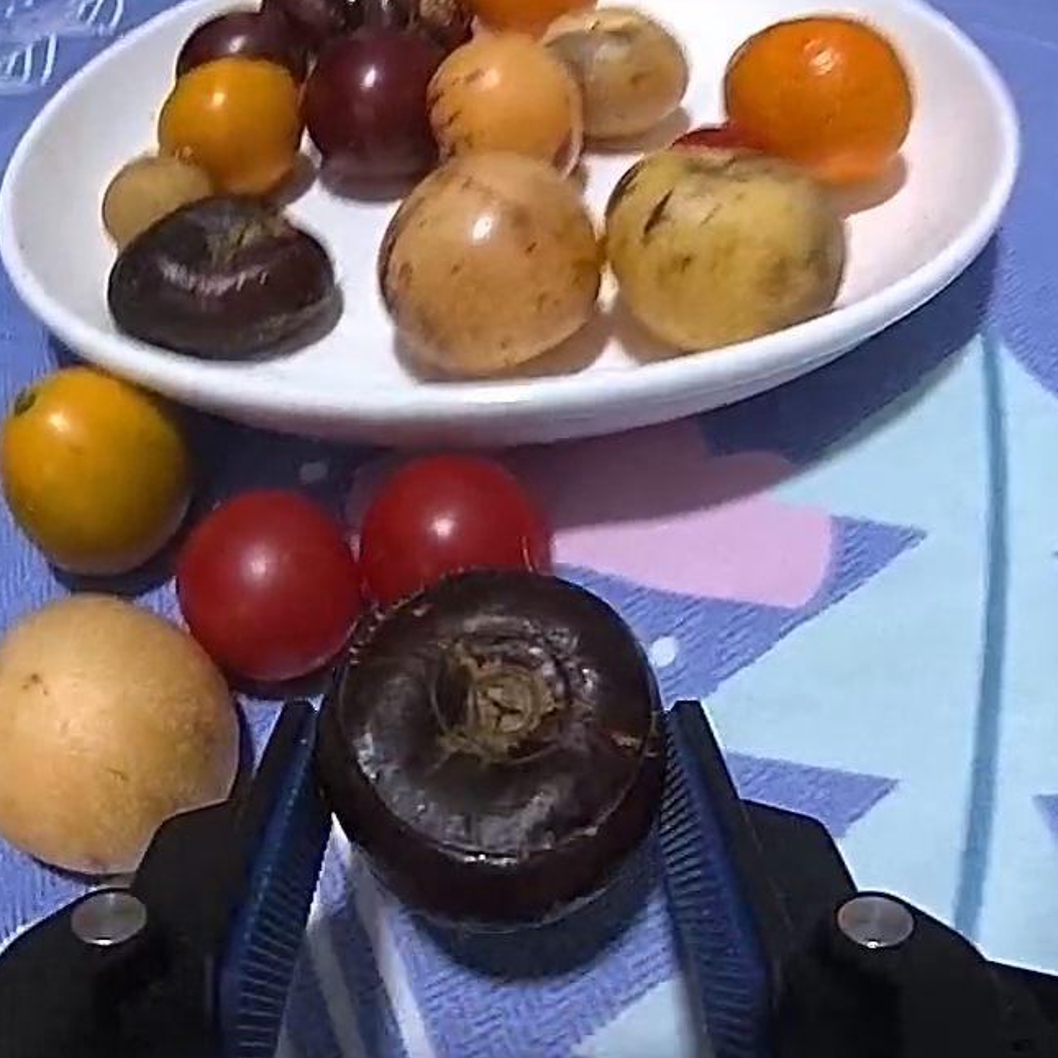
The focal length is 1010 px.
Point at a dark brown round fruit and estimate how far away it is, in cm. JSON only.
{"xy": [492, 766], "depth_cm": 10.8}
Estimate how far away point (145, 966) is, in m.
0.072
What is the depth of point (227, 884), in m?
0.083
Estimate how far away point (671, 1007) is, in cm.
12.5
